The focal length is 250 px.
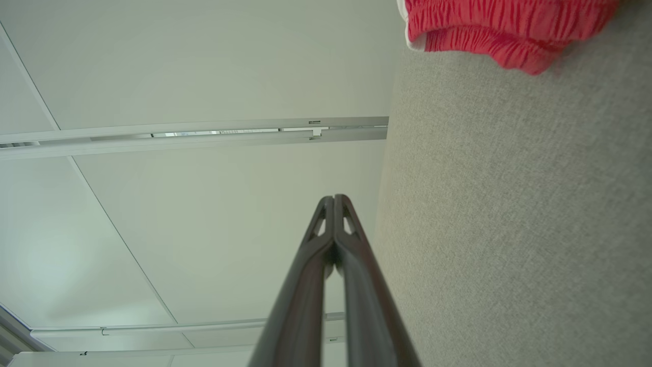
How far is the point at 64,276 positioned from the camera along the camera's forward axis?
3.182ft

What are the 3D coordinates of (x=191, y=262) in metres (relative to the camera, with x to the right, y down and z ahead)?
(-0.533, 0.313, 0.995)

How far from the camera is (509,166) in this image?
159 millimetres

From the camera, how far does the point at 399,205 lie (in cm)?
36.3

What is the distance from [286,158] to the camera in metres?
0.794

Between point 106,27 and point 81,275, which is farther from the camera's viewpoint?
point 81,275

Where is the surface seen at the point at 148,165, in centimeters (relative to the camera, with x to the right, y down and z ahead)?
(-54.9, -5.6, 76.9)

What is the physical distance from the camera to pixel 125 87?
26.09 inches

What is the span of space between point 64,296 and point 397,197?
1486 millimetres

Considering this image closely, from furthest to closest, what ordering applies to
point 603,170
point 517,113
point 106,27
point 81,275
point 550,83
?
point 81,275 > point 106,27 > point 517,113 > point 550,83 > point 603,170

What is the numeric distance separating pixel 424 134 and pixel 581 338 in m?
0.200

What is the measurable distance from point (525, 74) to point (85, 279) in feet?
4.772

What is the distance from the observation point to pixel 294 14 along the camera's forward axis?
1.959 feet

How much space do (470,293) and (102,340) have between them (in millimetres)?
1783

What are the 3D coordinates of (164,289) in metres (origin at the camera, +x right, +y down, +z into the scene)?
(-0.695, 0.455, 1.071)

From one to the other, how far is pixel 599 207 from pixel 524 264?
57 mm

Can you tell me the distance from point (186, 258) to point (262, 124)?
64.0 cm

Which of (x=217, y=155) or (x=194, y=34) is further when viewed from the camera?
(x=217, y=155)

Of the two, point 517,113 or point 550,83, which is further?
point 517,113

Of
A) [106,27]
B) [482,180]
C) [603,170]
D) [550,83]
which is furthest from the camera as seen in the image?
[106,27]

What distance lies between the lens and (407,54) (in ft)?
1.062

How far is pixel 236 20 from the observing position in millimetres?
598

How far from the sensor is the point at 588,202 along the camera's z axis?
114mm
